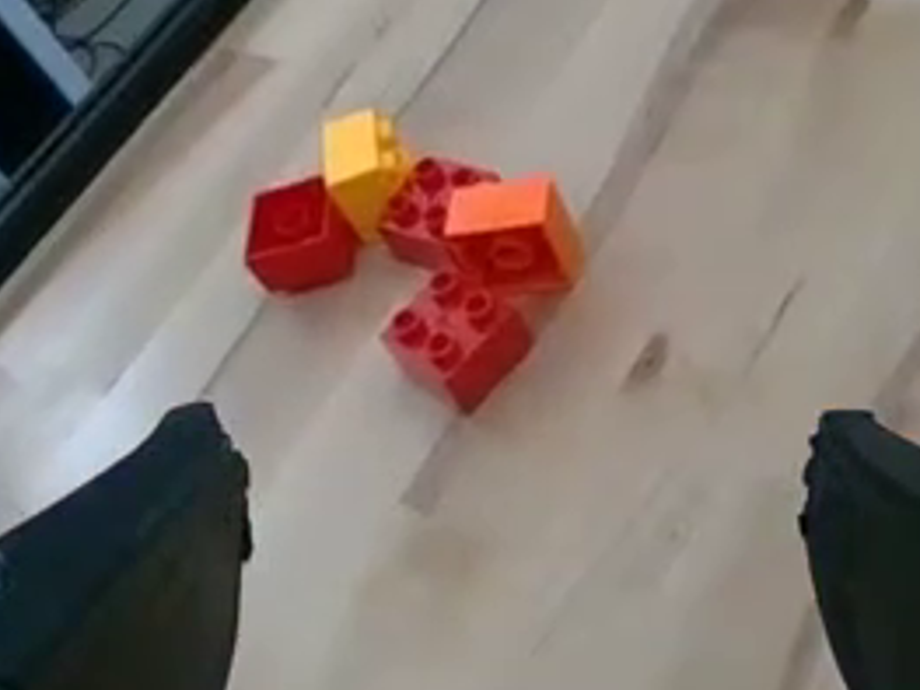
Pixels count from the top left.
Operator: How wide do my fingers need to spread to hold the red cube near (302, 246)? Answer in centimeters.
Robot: Somewhere near 3.8 centimeters.
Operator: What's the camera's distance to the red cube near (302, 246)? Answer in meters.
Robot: About 0.379 meters from the camera.
